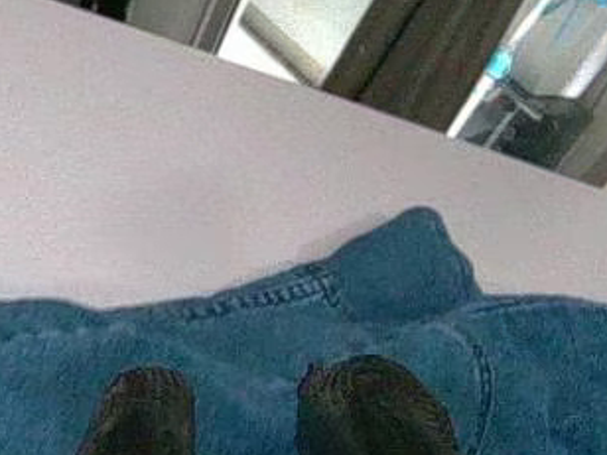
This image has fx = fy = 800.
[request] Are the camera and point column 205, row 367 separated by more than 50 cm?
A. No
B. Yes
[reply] A
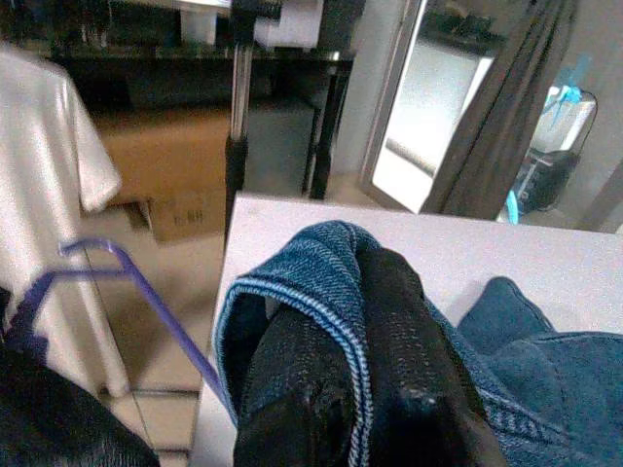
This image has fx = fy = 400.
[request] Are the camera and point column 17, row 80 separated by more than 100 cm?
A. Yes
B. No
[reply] B
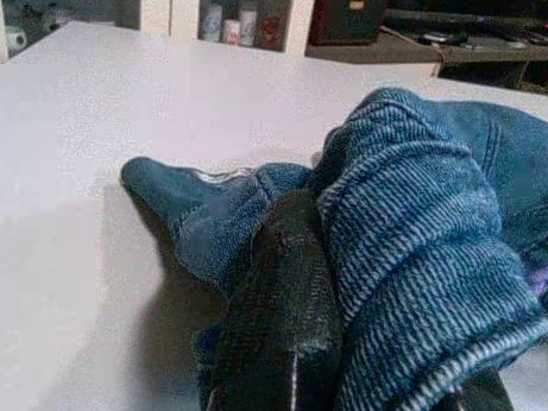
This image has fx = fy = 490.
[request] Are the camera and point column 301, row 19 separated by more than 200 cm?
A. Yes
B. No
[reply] B
